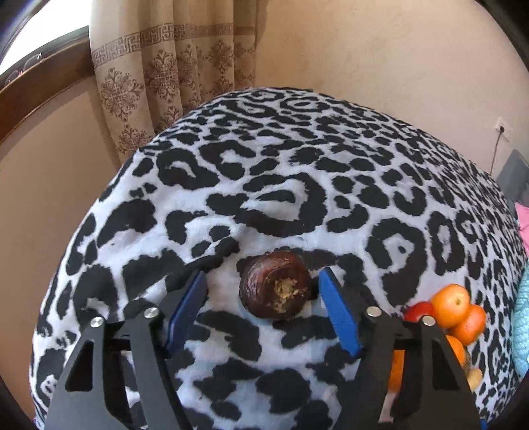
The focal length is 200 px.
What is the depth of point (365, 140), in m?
0.240
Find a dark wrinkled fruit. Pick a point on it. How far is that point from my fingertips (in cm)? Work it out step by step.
Where the fingertips would meet: pixel (261, 271), depth ≈ 13.1 cm
Dark wrinkled fruit: pixel (274, 287), depth ≈ 10.5 cm
Ahead = object depth - fingertip depth = 10.5 - 13.1 = -2.6 cm
Right of the fingertips ≈ 0.7 cm
Down from the fingertips ≈ 0.2 cm
Total distance = √(ahead² + right² + down²) = √((-2.6)² + 0.7² + 0.2²) = 2.7 cm
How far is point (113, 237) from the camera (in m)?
0.125
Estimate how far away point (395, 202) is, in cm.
17.1
